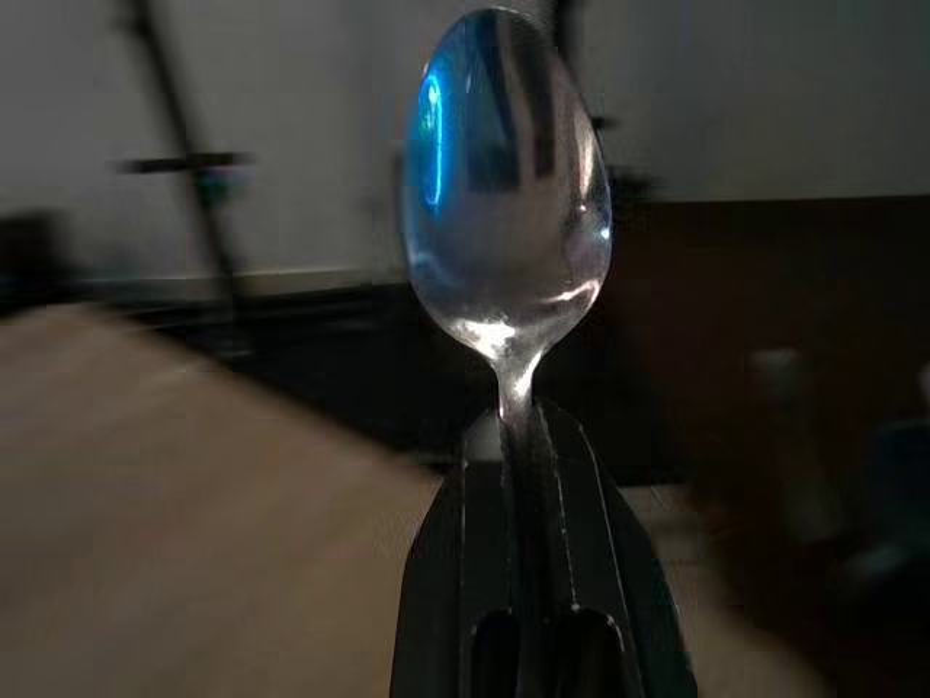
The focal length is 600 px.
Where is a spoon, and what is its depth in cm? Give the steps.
Location: (509, 218)
Endpoints: (406, 236), (611, 236)
Size in the image = 611 - 406 = 205 px
Real size ≈ 4.1 cm
Depth = focal length * real size / size in the image = 600 * 4.1 / 205 = 12.0 cm
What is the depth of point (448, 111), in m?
0.117
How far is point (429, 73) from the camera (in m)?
0.122
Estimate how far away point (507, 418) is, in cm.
10.5
